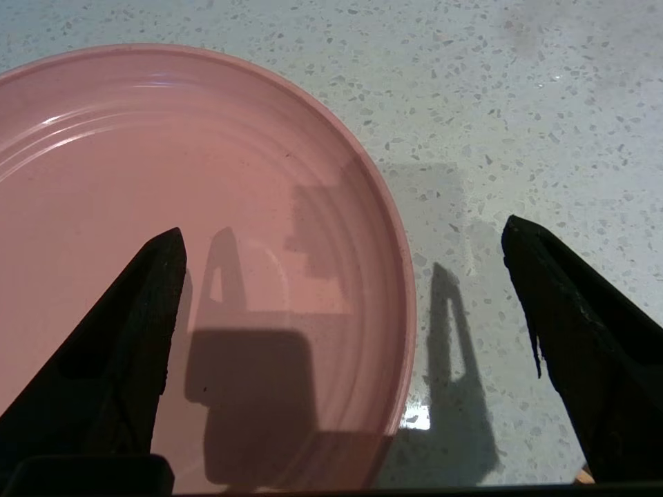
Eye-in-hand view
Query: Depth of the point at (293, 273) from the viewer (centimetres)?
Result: The camera is 16.2cm from the point at (293, 273).
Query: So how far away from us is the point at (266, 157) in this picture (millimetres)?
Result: The depth is 175mm.
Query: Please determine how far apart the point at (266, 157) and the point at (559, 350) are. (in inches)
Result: Estimated: 4.8in.
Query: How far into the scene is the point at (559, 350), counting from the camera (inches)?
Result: Looks like 3.8in.
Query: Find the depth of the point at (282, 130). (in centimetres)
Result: The depth is 17.3cm.
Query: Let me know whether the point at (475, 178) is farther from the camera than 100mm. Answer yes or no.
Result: yes
